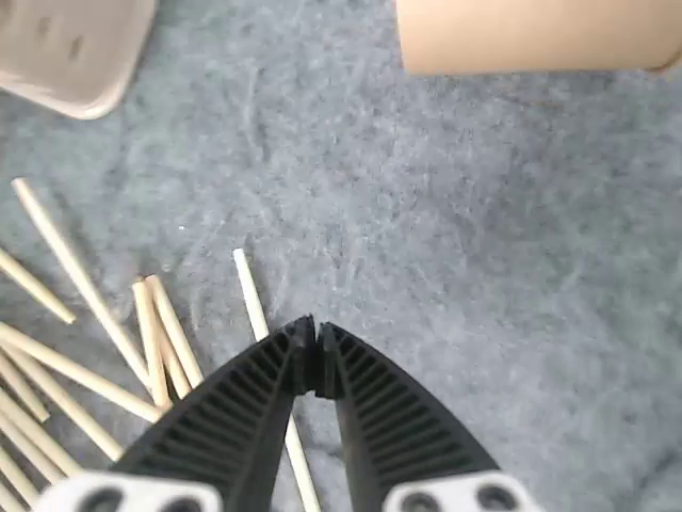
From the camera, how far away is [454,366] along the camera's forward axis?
0.655ft

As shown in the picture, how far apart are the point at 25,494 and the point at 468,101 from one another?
25.7 cm

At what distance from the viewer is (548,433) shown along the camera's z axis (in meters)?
0.198

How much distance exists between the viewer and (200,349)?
0.682 feet

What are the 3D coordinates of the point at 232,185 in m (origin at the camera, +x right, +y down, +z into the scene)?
(-0.051, -0.031, 0.206)

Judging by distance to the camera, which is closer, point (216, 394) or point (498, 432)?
point (216, 394)

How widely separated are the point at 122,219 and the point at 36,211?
37 mm

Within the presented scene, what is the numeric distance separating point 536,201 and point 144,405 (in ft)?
0.603

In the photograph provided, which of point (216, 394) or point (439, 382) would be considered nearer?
point (216, 394)

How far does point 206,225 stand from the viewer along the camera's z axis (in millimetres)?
207

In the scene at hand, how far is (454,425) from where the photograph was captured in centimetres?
9.1

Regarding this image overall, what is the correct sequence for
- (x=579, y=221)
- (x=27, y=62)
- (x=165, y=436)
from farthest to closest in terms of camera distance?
(x=579, y=221) → (x=27, y=62) → (x=165, y=436)

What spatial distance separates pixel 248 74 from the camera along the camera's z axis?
204 mm

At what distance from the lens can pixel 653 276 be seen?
0.193 meters

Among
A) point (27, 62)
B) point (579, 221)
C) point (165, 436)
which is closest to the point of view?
point (165, 436)

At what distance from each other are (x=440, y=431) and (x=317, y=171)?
13.6 centimetres

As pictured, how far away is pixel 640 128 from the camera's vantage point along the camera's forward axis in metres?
0.192

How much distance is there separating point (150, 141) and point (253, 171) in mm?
47

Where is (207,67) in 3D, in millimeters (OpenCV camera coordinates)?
(-61, -81, 206)

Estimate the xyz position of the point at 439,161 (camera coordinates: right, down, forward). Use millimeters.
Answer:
(36, -39, 198)

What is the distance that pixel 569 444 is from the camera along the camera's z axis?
7.77 inches

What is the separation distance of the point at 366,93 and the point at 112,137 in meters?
0.111
